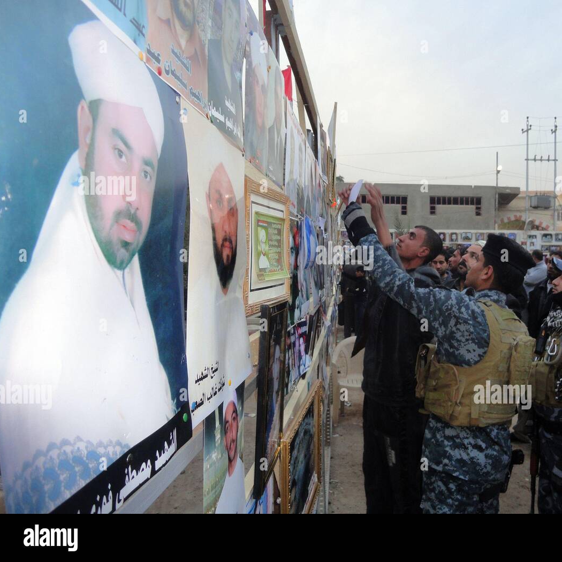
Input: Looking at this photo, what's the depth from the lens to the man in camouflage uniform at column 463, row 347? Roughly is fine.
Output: 1.7 m
